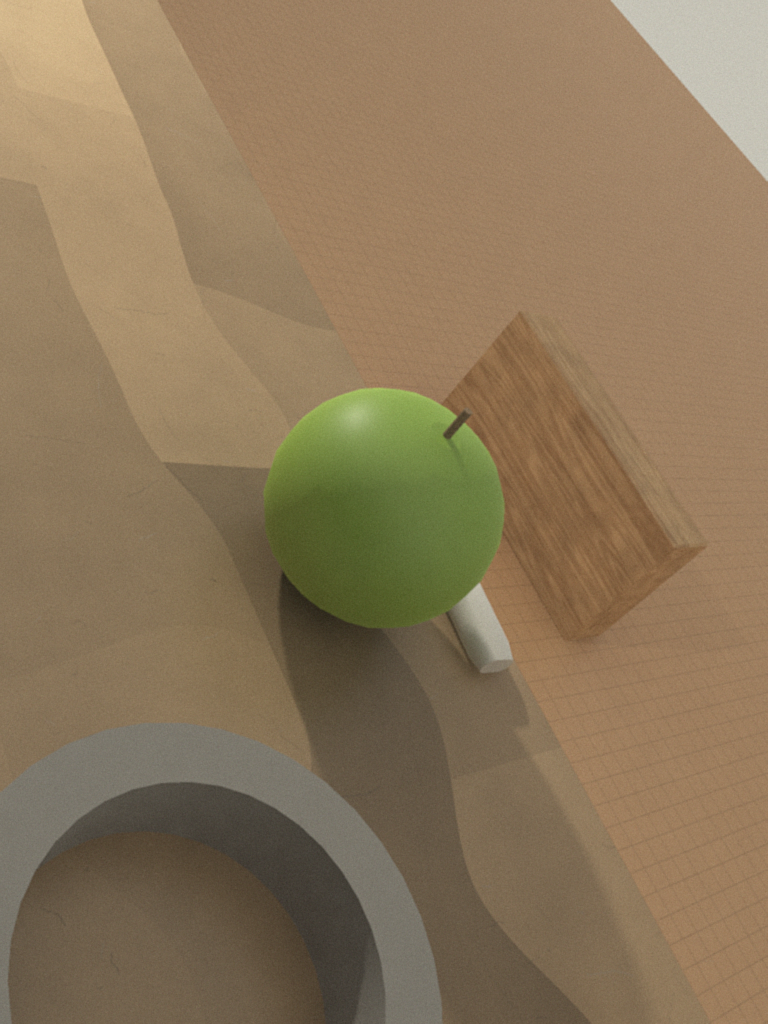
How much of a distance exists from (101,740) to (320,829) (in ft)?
0.169

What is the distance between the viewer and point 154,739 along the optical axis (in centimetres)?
22.3

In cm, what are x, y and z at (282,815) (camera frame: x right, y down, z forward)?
(-2.2, 6.5, 23.0)

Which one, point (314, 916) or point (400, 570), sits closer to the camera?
point (314, 916)

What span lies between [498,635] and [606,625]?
1.583m

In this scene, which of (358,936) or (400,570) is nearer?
(358,936)

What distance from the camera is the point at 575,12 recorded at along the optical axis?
491.7cm

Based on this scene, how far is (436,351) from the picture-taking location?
2230mm

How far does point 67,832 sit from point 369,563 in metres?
0.100

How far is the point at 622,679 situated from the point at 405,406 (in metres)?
1.663

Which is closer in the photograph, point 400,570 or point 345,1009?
point 345,1009

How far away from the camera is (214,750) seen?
23.0cm

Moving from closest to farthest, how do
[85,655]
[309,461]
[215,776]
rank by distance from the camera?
1. [215,776]
2. [85,655]
3. [309,461]

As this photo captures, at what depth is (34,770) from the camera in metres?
0.204

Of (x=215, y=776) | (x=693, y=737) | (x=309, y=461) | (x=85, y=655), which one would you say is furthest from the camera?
(x=693, y=737)

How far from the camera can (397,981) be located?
21.9 centimetres

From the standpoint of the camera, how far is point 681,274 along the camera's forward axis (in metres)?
3.408

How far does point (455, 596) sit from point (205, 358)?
12.6 centimetres

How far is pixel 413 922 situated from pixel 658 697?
5.722 feet

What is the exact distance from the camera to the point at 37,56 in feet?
1.362

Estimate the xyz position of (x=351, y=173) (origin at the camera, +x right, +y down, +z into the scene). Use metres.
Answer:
(-0.077, -0.806, 2.543)

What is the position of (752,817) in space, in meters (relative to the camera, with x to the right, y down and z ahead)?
(0.628, 0.521, 1.821)

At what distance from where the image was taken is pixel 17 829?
19.6cm
